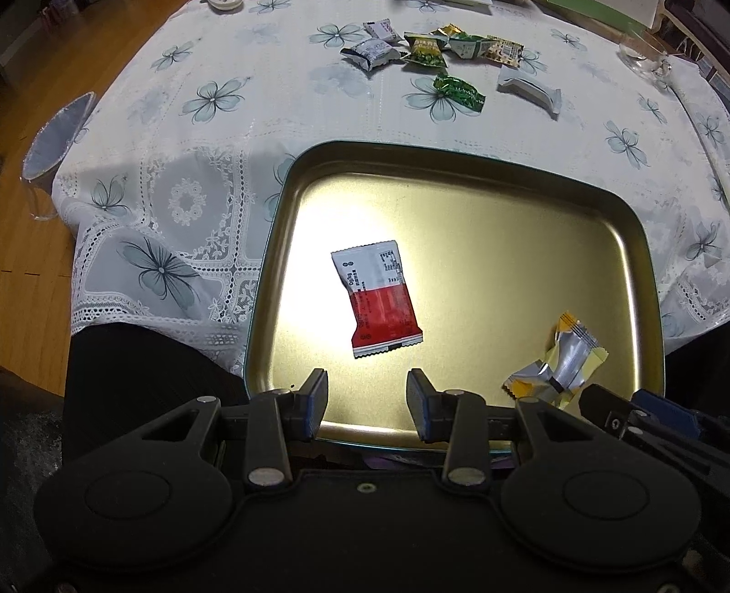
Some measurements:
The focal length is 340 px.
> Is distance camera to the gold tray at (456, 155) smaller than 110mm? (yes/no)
No
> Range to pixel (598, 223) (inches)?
Pixel (598, 223) sits 10.3in from the camera.
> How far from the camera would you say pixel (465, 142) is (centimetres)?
Pixel (465, 142) is at a depth of 28.9cm.
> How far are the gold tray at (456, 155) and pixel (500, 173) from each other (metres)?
The Euclidean distance from the gold tray at (456, 155) to pixel (500, 173) measures 0.042m.
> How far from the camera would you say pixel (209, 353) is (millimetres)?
The z-distance from the camera to pixel (209, 353) is 204mm.
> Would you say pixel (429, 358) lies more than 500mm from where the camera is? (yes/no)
No
